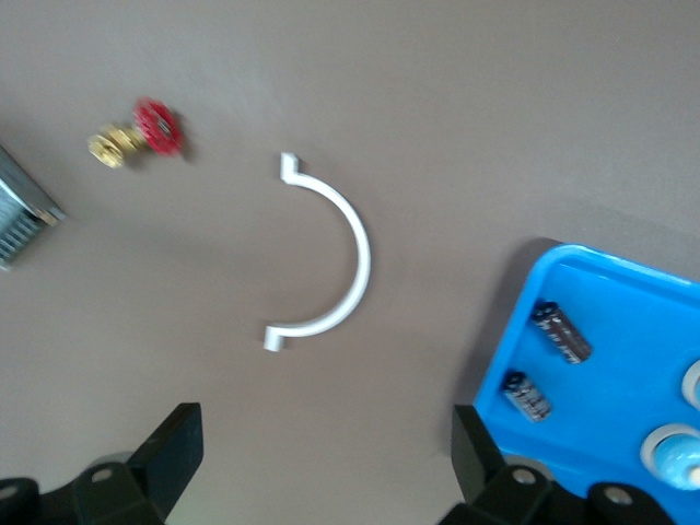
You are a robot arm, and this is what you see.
distance from camera to the tray located at (x=613, y=284) (cm): 43
range delta pixel (x=256, y=427) minus pixel (x=665, y=198) (cm): 7
pixel (x=655, y=352) vs pixel (x=33, y=482) closest: pixel (x=33, y=482)
pixel (x=637, y=148) observed depth (cm): 40
